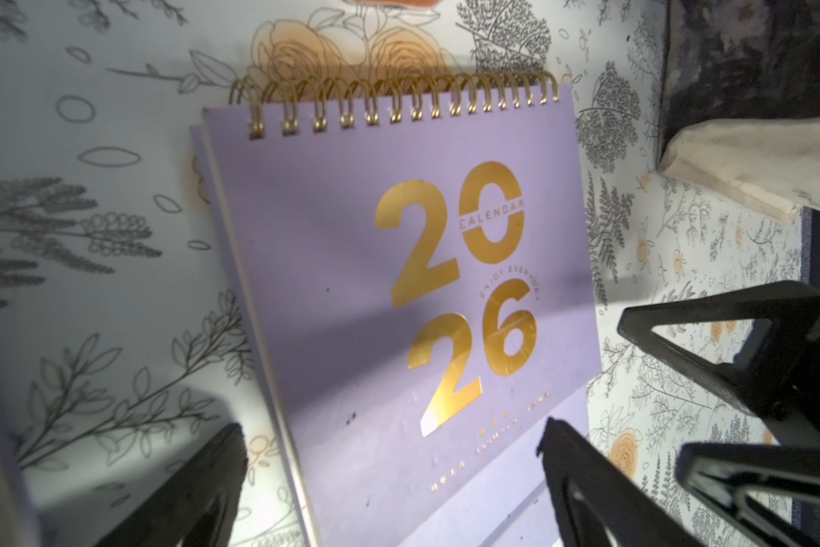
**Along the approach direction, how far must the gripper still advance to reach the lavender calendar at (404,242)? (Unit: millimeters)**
43 millimeters.

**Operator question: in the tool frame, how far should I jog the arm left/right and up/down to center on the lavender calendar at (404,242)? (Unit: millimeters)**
5 millimeters right / 36 millimeters up.

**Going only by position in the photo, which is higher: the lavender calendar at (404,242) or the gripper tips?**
The lavender calendar at (404,242).

